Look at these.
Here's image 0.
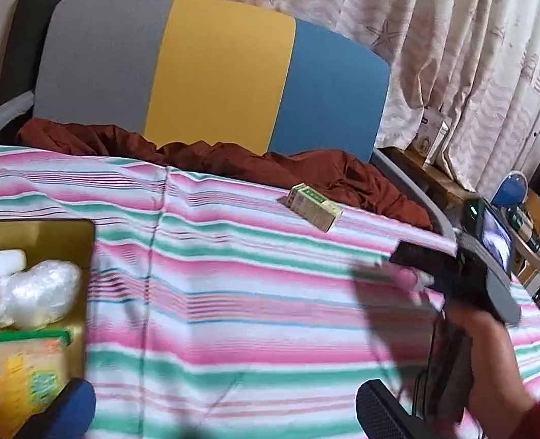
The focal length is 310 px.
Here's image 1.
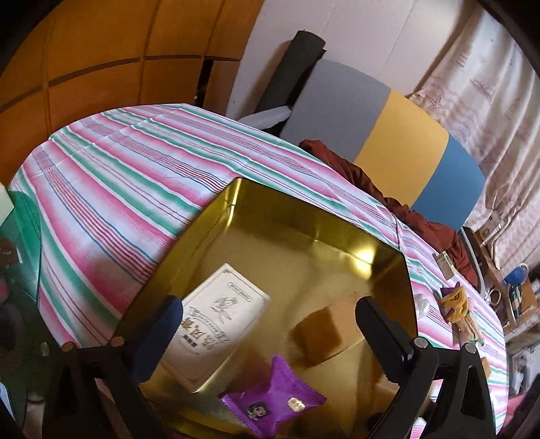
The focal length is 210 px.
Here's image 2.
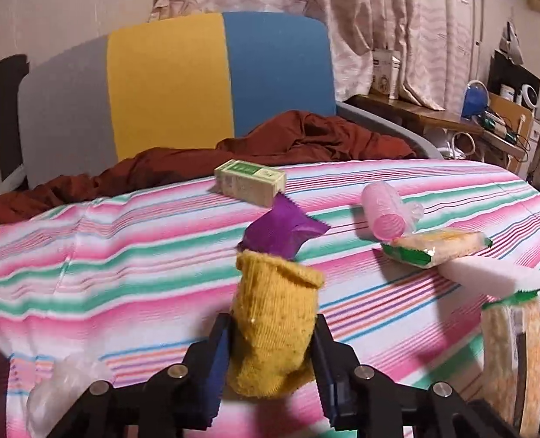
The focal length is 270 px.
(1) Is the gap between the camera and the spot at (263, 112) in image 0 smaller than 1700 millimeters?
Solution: Yes.
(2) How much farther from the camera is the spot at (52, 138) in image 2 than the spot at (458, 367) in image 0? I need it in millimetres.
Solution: 410 millimeters.
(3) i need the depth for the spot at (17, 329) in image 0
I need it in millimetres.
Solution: About 144 millimeters.
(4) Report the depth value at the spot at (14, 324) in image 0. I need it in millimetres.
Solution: About 143 millimeters.
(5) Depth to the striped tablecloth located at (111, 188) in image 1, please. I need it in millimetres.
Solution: About 245 millimeters.
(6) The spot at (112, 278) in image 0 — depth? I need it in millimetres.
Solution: About 224 millimeters.
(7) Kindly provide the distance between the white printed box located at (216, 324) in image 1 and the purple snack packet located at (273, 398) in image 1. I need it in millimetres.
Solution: About 69 millimeters.
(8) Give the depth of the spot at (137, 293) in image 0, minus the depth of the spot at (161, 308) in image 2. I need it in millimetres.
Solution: 59 millimeters.
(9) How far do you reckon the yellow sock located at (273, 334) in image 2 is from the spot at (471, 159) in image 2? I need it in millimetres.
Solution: About 1289 millimeters.
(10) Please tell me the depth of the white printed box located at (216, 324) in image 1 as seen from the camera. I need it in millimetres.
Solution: About 132 millimeters.
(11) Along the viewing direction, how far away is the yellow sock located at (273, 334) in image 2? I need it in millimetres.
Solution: About 87 millimeters.
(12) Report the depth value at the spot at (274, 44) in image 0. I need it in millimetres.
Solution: About 862 millimeters.
